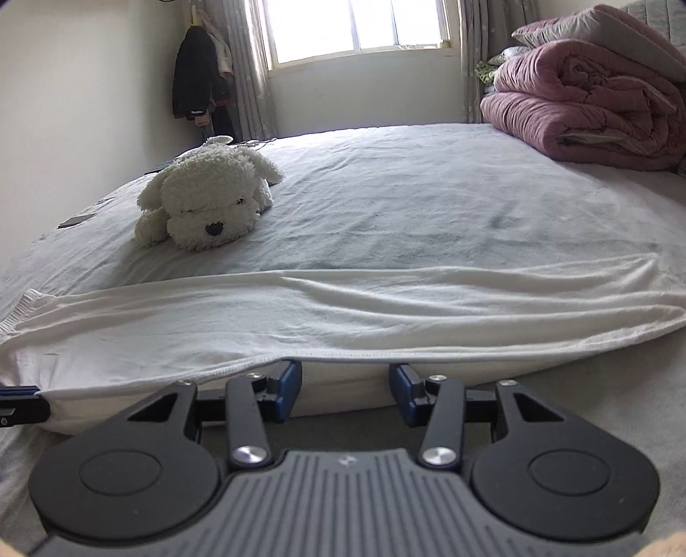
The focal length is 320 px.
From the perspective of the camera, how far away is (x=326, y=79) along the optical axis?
6.752 ft

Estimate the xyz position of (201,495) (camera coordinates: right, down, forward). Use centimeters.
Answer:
(-2.4, 3.7, 4.2)

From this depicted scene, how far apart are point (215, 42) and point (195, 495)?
105.76 inches

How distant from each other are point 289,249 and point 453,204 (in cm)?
20.4

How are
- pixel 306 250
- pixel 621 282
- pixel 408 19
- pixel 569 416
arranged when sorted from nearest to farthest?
pixel 569 416
pixel 621 282
pixel 306 250
pixel 408 19

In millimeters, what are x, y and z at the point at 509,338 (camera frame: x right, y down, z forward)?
(96, 34, 167)

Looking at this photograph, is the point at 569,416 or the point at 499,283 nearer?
the point at 569,416

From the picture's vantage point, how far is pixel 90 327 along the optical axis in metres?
0.228

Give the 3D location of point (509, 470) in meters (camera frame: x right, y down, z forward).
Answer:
(0.031, 0.036, 0.047)

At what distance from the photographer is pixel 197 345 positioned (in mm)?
198

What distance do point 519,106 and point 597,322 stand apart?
0.782 m

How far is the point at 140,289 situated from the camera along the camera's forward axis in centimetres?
27.1

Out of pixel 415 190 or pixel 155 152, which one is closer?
pixel 415 190

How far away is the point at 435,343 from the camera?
0.175 m

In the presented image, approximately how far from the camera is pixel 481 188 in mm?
411

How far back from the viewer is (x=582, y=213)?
309 mm

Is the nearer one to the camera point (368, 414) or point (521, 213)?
point (368, 414)

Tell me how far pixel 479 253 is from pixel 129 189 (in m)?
1.253

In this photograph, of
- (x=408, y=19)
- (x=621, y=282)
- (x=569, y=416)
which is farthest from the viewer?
(x=408, y=19)

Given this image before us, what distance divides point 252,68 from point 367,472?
2.572 meters

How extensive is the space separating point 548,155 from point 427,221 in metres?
0.486

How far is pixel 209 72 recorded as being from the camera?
183.4cm

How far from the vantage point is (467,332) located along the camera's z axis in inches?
6.89
